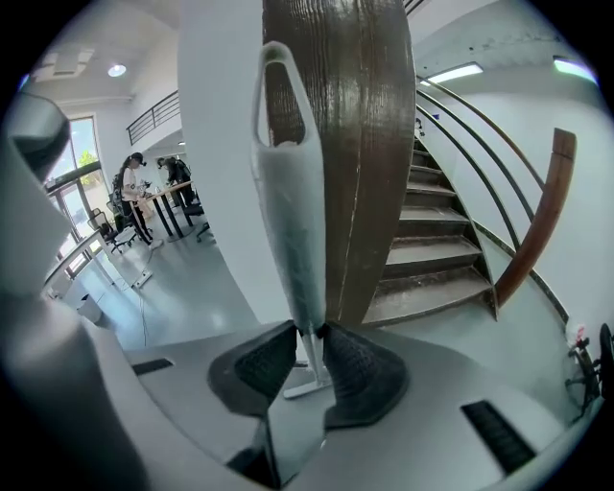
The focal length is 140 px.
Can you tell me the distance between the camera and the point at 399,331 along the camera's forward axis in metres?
0.664

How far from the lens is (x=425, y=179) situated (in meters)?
1.119

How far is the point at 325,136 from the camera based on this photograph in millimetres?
103

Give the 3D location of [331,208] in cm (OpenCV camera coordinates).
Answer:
(2.1, -4.2, 14.4)

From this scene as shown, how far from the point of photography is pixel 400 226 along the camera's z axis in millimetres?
877

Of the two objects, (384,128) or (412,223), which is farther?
(412,223)

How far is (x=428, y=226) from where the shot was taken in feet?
2.849

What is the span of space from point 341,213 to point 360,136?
0.076 metres

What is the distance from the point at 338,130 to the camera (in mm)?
101

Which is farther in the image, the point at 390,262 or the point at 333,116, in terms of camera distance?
the point at 390,262

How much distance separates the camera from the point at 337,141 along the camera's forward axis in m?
0.106

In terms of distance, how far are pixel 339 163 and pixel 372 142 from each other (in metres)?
0.037

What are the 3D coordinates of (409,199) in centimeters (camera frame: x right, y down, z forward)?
(77.4, -39.6, 98.5)

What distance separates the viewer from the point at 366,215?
15.2 centimetres

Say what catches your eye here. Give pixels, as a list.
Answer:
- curved wooden rail (537,222)

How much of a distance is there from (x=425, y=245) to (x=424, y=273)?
0.646 feet

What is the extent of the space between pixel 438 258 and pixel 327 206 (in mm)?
1041
